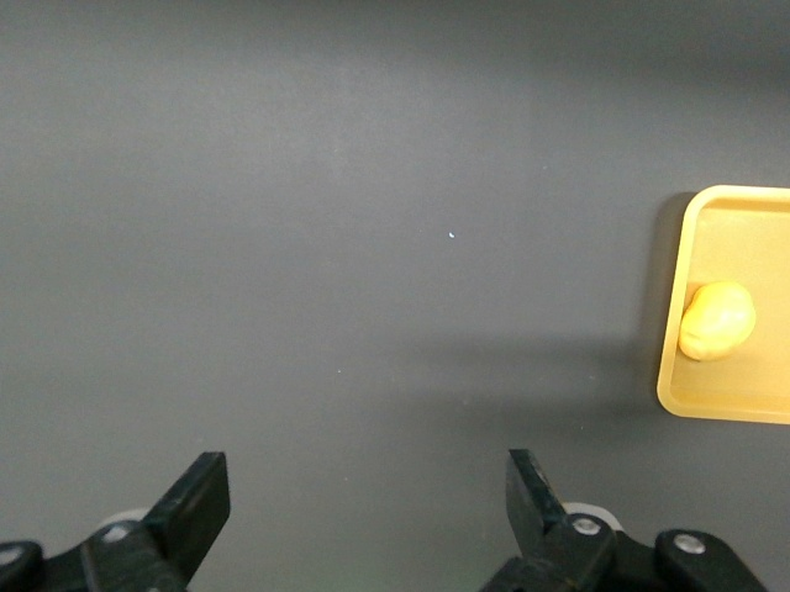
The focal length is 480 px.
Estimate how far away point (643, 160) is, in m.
0.534
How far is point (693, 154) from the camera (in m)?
0.530
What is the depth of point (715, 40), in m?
0.509
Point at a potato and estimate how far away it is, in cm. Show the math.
Position in the image: (716, 321)
Opposite edges: (717, 283), (717, 359)
Apparent span = 359 − 283 = 76 px
True span ≈ 8.4 cm
Depth = focal length × true span ÷ apparent span = 480 × 8.4 ÷ 76 = 53.1 cm
